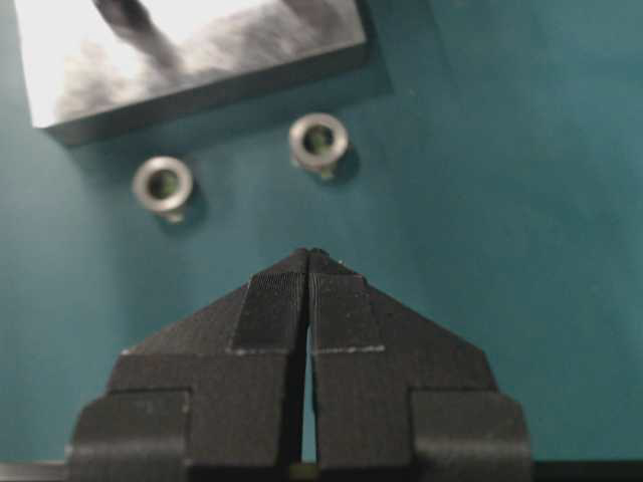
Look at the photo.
**Question:** distance camera the surface at (186, 170)
Give it in inches. Round it.
**Answer:** 11 inches

**Question:** How far back from the lens is the surface at (490, 122) in inches? Round it.
**Answer:** 12 inches

**Question:** Give me the direct distance from the surface at (31, 274) to the surface at (121, 208). Give it in inches. Round it.
**Answer:** 2 inches

**Question:** distance the surface at (377, 174) and the surface at (490, 122)
Give it in inches. Round it.
**Answer:** 2 inches

**Question:** In this picture, how far from the camera is the surface at (121, 208) in inches? Round it.
**Answer:** 12 inches

**Question:** Distance of the surface at (377, 174) from the lens in inches? Round it.
**Answer:** 11 inches

**Question:** At what distance from the camera does the surface at (35, 458) appear in inches? Round it.
**Answer:** 11 inches

**Question:** Let me know the depth of the surface at (575, 104). Give it in inches. Round it.
**Answer:** 11 inches

